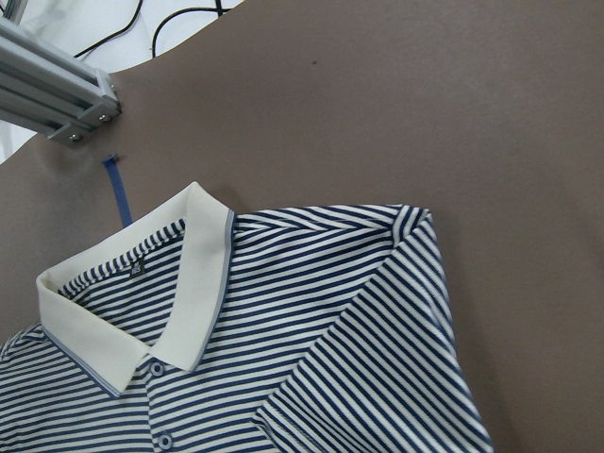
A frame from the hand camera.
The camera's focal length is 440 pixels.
Question: For the log: distance between point (135, 61) and point (215, 300)? I need it in centimeters.
Answer: 34.8 centimetres.

Question: Point (513, 351) — depth? I need it in centimeters.
Answer: 24.6 centimetres.

Question: distance camera point (33, 28)
I need it in centimeters.
Answer: 58.2 centimetres.

